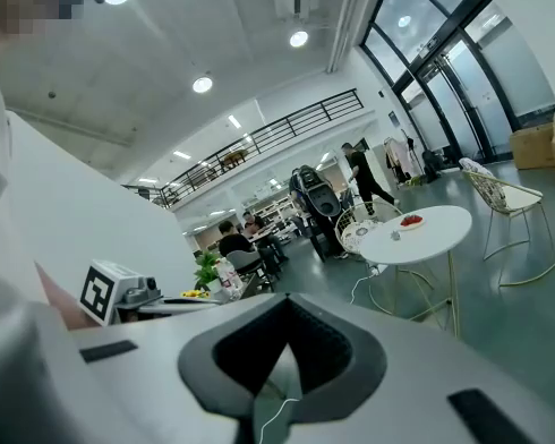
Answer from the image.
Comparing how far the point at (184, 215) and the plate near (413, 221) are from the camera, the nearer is the plate near (413, 221).
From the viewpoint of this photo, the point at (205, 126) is 16.3 ft away.
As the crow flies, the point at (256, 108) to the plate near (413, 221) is 19.6 ft.
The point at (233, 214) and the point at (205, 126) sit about 10.1 ft from each other.
